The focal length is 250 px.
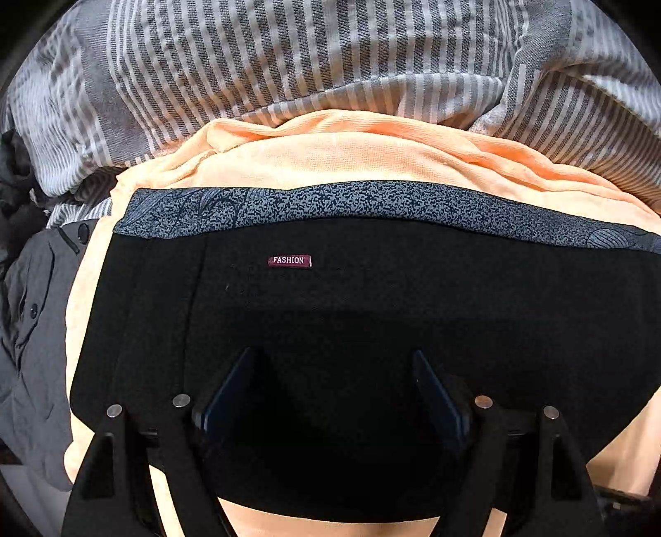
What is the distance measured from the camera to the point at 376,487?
0.299ft

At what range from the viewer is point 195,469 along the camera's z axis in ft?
0.144

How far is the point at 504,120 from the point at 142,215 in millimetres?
302

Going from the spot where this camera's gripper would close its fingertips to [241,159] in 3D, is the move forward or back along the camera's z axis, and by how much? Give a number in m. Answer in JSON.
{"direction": "forward", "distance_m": 0.054}

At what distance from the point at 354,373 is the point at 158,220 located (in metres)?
0.158

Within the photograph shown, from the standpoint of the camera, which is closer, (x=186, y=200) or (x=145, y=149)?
(x=186, y=200)

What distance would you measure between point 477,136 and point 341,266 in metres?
0.169

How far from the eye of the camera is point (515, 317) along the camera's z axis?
0.400ft

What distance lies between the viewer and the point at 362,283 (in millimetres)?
126

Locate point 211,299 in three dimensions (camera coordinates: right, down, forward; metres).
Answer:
(-0.064, 0.010, 0.125)

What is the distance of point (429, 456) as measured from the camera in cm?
9.6

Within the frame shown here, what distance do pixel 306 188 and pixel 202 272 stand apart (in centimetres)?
7.6

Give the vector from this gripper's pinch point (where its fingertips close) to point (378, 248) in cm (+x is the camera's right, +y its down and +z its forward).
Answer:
(2.5, -5.2, 0.1)

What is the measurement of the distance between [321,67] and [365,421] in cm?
22.7

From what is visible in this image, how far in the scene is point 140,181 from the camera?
7.46 inches

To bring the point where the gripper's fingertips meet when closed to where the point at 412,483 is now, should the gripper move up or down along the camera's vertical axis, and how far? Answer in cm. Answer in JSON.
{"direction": "down", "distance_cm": 6.4}

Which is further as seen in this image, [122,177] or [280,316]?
[122,177]

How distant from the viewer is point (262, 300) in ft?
0.406

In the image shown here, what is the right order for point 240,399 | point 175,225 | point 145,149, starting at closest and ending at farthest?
point 240,399, point 175,225, point 145,149

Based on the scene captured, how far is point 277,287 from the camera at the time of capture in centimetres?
12.6

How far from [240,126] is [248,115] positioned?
1.2 centimetres

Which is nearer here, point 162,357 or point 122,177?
point 162,357

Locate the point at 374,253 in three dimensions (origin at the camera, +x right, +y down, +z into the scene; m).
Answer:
(0.023, -0.014, 0.130)

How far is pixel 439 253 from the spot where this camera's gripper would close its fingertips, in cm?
7.8

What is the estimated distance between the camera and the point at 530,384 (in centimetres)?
10.7

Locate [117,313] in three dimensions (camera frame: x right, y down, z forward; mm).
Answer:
(-143, 22, 125)

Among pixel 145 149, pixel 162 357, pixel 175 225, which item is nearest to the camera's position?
pixel 162 357
